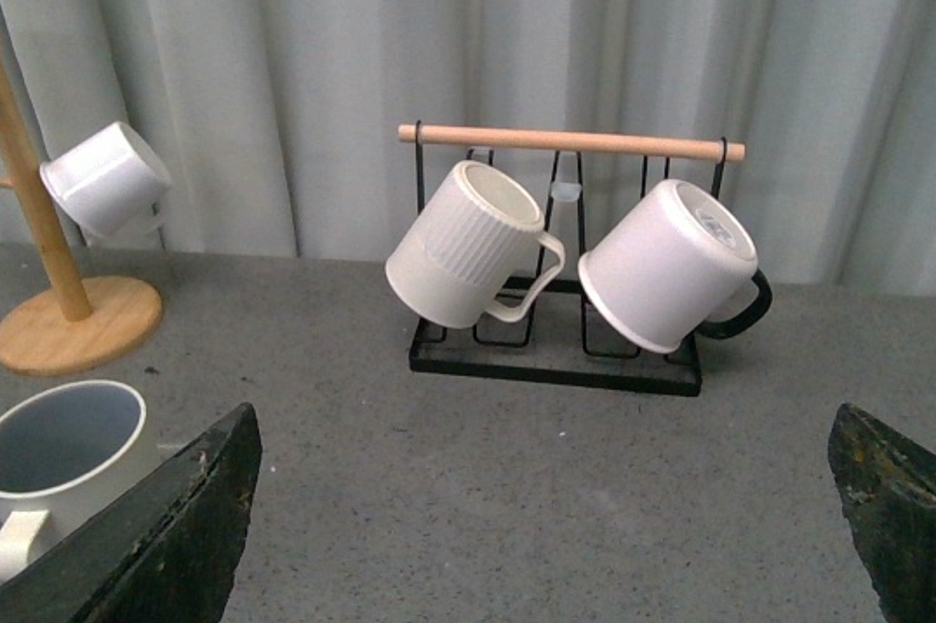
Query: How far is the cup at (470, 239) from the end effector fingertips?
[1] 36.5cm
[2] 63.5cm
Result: 1
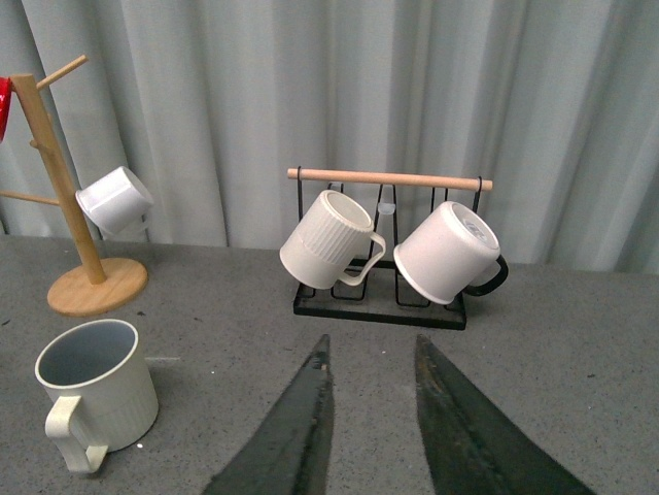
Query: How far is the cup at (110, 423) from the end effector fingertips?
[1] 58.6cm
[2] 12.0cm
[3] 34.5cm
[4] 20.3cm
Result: 3
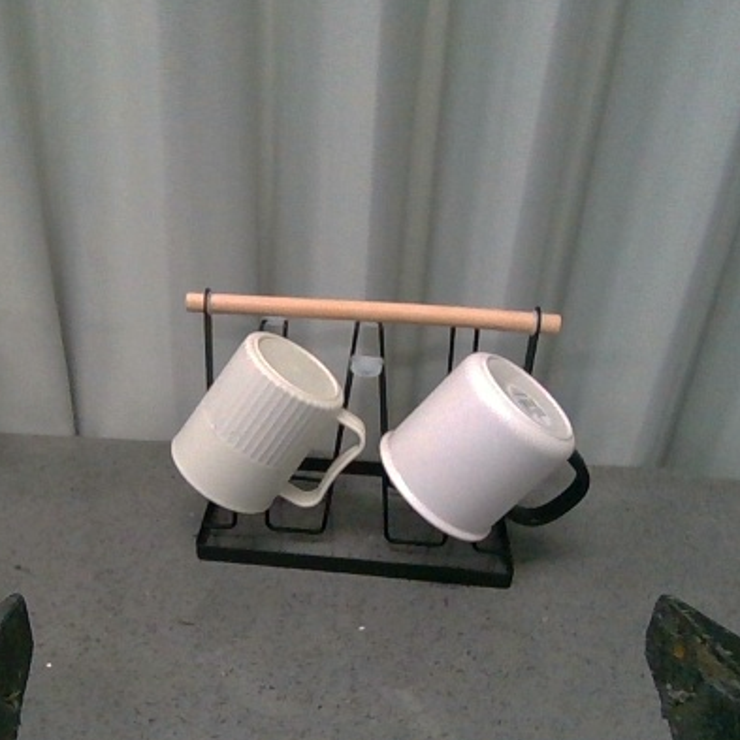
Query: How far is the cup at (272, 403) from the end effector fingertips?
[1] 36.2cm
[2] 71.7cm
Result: 1
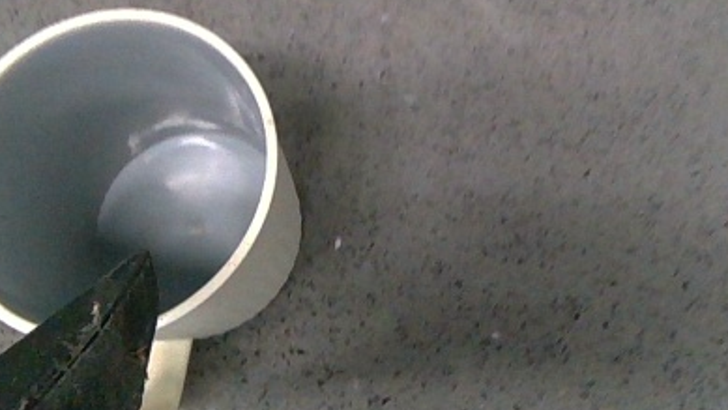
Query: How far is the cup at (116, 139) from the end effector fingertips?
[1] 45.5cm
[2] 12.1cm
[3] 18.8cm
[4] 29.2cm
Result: 3
